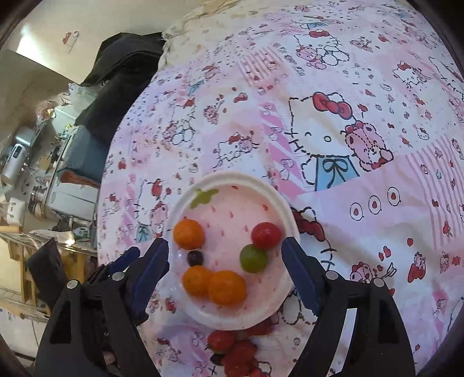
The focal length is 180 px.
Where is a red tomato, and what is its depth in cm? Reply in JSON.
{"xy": [265, 235], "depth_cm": 17.3}
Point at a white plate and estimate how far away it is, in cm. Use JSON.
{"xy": [286, 209], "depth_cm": 17.1}
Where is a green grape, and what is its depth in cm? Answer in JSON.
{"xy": [253, 257], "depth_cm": 17.8}
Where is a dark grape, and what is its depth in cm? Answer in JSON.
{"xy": [195, 257], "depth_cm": 23.2}
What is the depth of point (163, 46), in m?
0.801
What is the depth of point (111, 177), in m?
0.391
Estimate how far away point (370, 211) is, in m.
0.127
